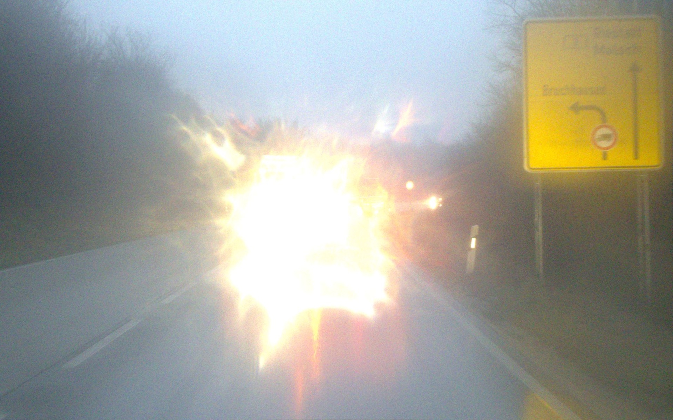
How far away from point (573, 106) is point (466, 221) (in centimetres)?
256

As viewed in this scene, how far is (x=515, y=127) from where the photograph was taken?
19.7 metres

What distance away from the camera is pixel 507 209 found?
1976 centimetres

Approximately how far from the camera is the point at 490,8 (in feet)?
64.6

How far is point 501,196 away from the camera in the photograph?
19840 millimetres

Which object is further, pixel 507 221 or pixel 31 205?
pixel 31 205

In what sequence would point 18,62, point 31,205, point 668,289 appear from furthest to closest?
point 31,205, point 18,62, point 668,289

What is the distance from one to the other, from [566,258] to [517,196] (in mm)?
1281

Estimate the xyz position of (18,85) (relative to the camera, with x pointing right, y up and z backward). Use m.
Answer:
(-9.90, 3.74, -37.68)

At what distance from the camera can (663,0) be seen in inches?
769

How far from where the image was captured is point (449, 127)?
19831 mm

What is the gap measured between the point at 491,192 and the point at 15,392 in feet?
39.1

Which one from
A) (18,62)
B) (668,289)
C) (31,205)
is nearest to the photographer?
(668,289)

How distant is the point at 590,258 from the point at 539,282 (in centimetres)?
91

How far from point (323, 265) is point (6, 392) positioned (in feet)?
66.3

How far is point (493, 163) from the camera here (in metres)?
19.8

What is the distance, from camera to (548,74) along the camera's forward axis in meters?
19.6

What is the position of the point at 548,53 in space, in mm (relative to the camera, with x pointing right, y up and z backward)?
(3493, 2474, -19587)

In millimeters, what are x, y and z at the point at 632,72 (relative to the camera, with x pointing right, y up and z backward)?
(4847, 2148, -19498)

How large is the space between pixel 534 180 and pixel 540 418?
12.7 feet

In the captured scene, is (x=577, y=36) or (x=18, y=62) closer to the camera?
(x=577, y=36)

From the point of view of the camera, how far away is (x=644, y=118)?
19.5 m

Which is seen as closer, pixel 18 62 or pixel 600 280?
pixel 600 280
